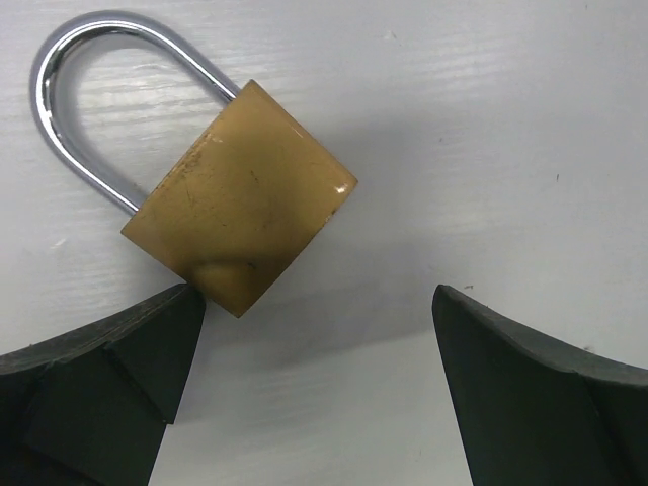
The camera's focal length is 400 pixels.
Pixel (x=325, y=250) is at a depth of 6 inches.
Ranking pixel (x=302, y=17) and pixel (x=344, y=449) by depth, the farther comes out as pixel (x=344, y=449).
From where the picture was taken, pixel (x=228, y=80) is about 5 inches away.
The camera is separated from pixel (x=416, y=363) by 7 inches.
